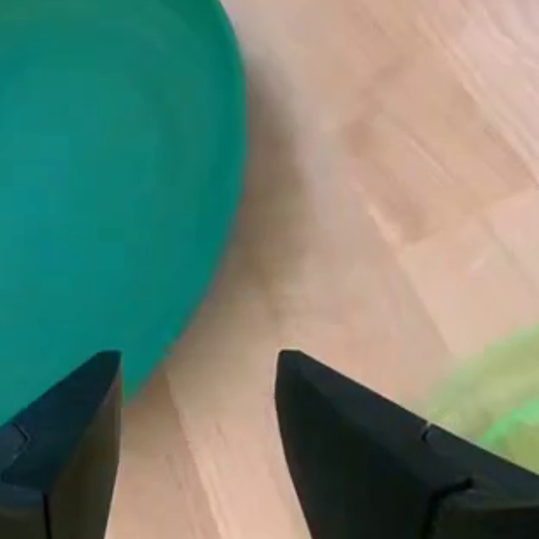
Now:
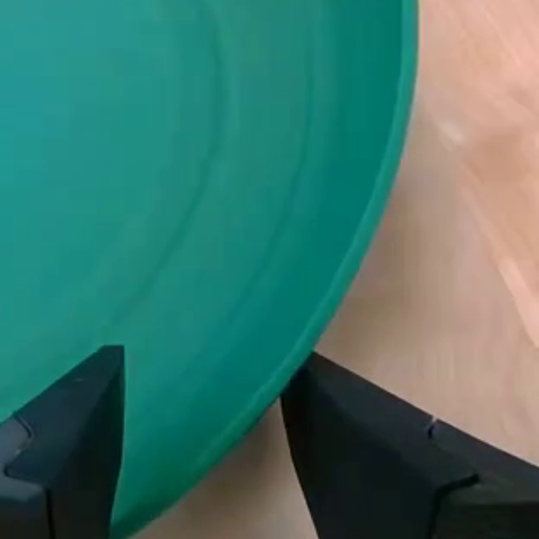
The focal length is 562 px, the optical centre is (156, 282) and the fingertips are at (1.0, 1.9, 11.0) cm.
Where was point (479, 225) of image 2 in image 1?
[352, 185]
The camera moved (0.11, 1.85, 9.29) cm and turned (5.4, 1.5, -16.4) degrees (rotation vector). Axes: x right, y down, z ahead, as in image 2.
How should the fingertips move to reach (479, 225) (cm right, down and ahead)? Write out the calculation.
In image 1: (352, 185)
Lens distortion: small
Without the rotation = (352, 185) rotated by (-5.4, -1.5, 16.4) degrees = (346, 295)
Disparity in x = 346 − 479 = -133 px
Pixels from centre = 346 − 156 = 190 px
Depth = (focal length × move right − pixels from centre × move ahead) ÷ disparity = (562 × 0.11 − 190 × 9.29) ÷ (-133) = (61.82 − 1765.1) ÷ (-133) = -1703.28 ÷ (-133) = 12.8 cm
Right of the camera = (x − centre x) × depth ÷ focal length = (479 − 156) × 12.8 ÷ 562 = 7.4 cm
Down from the camera = (y − centre y) × depth ÷ focal length = (225 − 282) × 12.8 ÷ 562 = -1.3 cm
From the fingertips = (right, down, depth) − fingertips = (7.4, -1.3, 12.8) − (1.0, 1.9, 11.0) = (6.4, -3.2, 1.8) cm
Is that point where the fingertips would close? no
